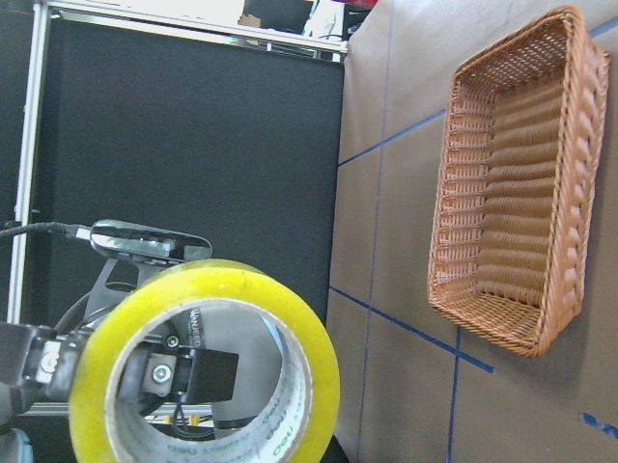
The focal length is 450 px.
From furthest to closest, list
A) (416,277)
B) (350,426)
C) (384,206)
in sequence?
(350,426) → (384,206) → (416,277)

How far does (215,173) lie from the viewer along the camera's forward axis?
1.19 metres

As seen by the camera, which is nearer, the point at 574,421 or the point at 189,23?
the point at 574,421

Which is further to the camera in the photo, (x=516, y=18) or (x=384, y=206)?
(x=384, y=206)

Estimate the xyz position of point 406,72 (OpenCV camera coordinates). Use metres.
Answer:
(0.176, -0.289, 0.820)

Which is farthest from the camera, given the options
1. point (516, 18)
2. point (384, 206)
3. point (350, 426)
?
point (350, 426)

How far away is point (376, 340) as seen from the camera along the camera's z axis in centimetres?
86.3

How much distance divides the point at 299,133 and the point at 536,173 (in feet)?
2.58

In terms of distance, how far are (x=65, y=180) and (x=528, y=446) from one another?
116.4 cm

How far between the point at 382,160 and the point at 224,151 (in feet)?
1.56

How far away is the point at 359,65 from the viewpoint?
3.467 ft

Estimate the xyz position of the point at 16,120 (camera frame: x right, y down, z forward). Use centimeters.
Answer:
(-74.6, -28.0, 113.1)

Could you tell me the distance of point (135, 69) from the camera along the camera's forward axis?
3.758 feet

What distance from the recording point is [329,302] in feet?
3.73

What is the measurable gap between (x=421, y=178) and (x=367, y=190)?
23.2cm

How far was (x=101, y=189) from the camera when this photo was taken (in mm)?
1170

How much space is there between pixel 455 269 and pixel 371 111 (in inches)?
19.81

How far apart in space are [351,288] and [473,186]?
0.48 meters

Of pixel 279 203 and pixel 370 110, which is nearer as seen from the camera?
pixel 370 110

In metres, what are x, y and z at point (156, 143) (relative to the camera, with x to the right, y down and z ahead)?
(-0.401, -0.228, 1.169)

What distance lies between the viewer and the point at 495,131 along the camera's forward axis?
22.33 inches

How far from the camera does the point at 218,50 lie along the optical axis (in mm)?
1164

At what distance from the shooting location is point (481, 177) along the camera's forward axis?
0.58 m
